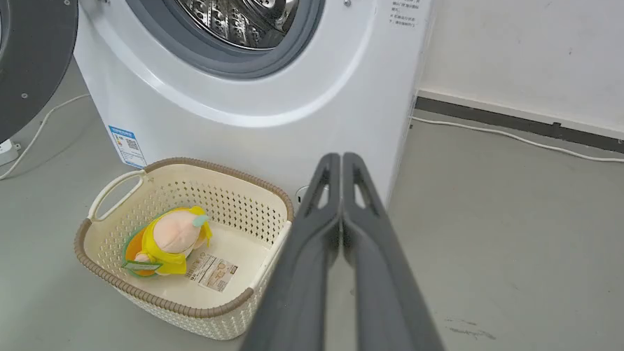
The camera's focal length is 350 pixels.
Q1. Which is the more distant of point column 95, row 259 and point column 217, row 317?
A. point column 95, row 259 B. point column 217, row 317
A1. A

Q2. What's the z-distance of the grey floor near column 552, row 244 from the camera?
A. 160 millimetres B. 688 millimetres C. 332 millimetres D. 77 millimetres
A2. B

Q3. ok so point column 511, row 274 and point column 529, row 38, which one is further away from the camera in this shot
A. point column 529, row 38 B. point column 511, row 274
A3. A

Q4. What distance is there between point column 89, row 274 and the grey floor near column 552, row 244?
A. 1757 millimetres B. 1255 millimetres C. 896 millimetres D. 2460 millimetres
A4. C

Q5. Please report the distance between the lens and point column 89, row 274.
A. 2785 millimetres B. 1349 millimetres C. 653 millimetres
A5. C

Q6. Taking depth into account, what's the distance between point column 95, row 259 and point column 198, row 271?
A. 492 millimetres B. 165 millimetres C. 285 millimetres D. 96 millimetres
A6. B

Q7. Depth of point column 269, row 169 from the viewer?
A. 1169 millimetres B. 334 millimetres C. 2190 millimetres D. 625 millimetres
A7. D

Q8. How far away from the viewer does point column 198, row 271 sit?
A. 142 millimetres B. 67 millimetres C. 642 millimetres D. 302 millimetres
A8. C

